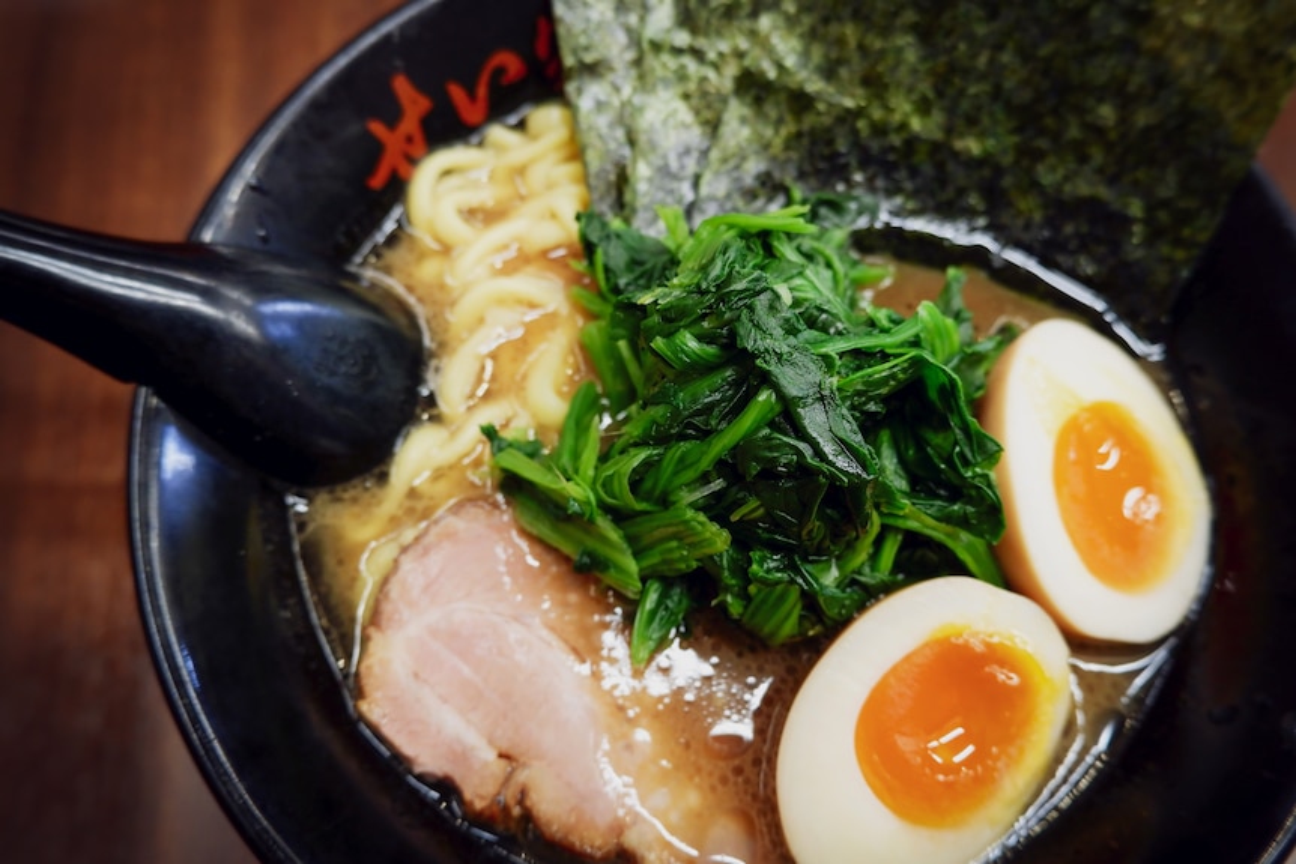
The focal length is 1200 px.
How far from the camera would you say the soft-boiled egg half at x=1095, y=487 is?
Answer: Measured from the camera, the soft-boiled egg half at x=1095, y=487 is 19.9 centimetres away.
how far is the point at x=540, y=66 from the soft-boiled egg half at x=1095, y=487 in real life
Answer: A string stretched from the soft-boiled egg half at x=1095, y=487 to the point at x=540, y=66 would measure 13.3 centimetres.
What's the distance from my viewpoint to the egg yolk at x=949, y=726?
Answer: Judging by eye, the egg yolk at x=949, y=726 is 18.2 centimetres from the camera.
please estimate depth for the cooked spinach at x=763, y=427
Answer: Seen from the camera, the cooked spinach at x=763, y=427 lies at a depth of 18.1 centimetres.
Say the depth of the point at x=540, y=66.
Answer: The depth at the point at x=540, y=66 is 24.0 centimetres.
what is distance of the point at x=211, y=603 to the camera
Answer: From the viewpoint of this photo, the point at x=211, y=603 is 19.2 centimetres away.
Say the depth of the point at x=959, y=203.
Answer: From the viewpoint of this photo, the point at x=959, y=203 is 23.2 centimetres away.
